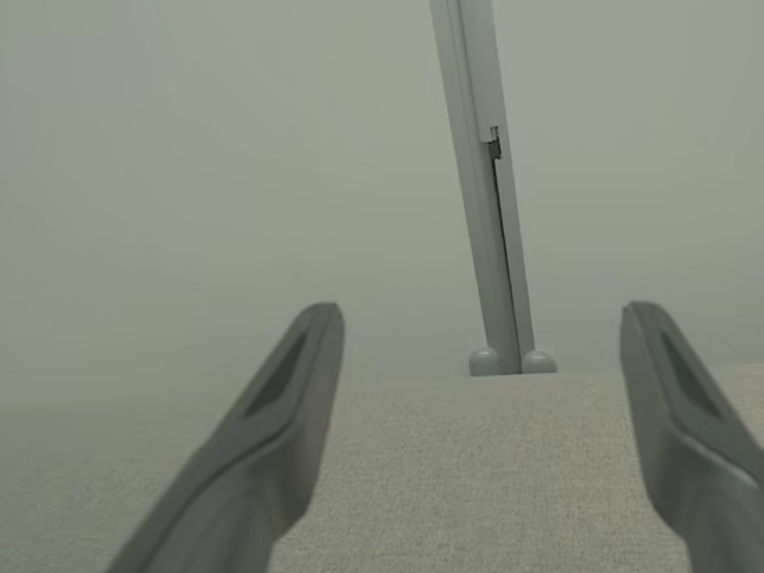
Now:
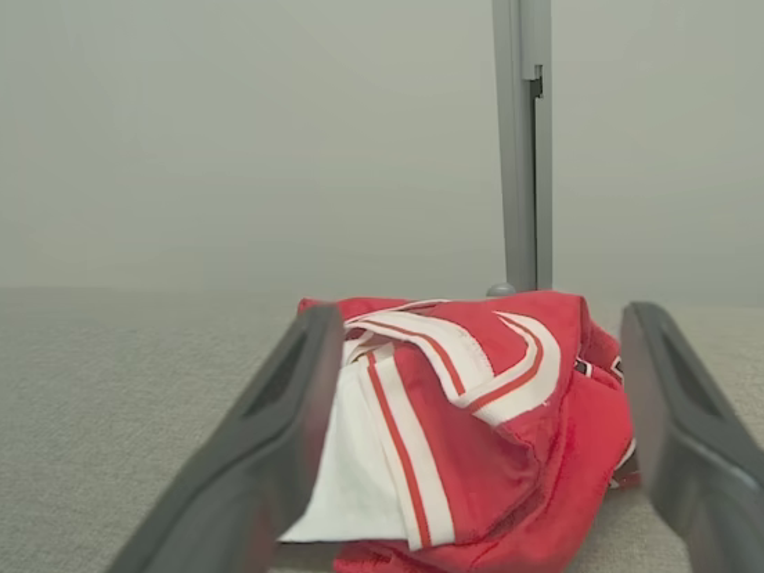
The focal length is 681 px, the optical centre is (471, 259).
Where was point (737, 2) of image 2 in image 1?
[685, 49]
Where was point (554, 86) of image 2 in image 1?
[512, 146]
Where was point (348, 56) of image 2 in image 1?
[302, 136]
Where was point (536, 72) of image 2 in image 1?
[492, 134]
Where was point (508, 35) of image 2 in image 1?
[461, 101]
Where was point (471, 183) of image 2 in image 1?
[440, 252]
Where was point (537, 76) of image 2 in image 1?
[494, 138]
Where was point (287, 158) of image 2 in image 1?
[251, 244]
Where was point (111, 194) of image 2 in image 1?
[75, 296]
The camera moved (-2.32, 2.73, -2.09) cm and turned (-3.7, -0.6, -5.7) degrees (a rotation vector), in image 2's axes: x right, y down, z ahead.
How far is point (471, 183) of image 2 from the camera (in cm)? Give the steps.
Match in image 1: (440, 252)
Lens distortion: small
Without the rotation = (440, 252) rotated by (3.7, 0.6, 5.7) degrees = (450, 205)
Parallax in y = 205 − 183 = 22 px
Pixels from centre = 205 − 259 = -54 px
Depth = (focal length × move down − pixels from centre × move ahead) ÷ parallax = (681 × 2.73 − (-54) × (-2.09)) ÷ 22 = (1859.13 − 112.86) ÷ 22 = 1746.27 ÷ 22 = 79.4 cm
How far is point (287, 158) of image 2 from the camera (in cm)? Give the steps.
Match in image 1: (251, 244)
Lens distortion: small
Without the rotation = (251, 244) rotated by (3.7, 0.6, 5.7) degrees = (263, 179)
Parallax in x = 263 − 287 = -24 px
Pixels from centre = 263 − 471 = -208 px
Depth = (focal length × move right − pixels from centre × move ahead) ÷ parallax = (681 × (-2.32) − (-208) × (-2.09)) ÷ (-24) = (-1579.92 − 434.72) ÷ (-24) = -2014.64 ÷ (-24) = 83.9 cm
